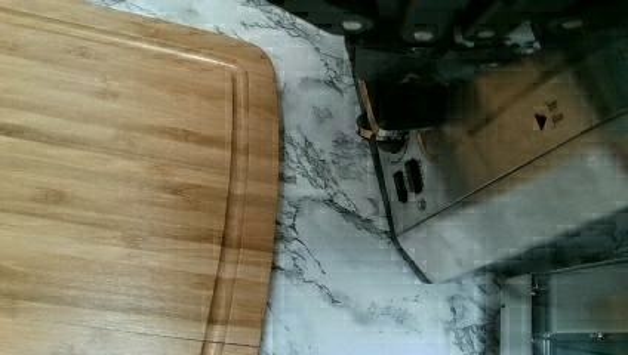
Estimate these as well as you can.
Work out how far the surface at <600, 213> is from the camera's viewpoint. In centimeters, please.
Maybe 13.7 centimeters.
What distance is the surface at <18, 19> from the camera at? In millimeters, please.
Close to 243 millimeters.
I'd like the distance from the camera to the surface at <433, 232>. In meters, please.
The depth is 0.210 meters.
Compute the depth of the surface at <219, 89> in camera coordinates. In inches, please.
Around 10.1 inches.
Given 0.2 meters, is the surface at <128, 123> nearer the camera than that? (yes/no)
No.
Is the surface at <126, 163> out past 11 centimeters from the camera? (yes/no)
Yes.
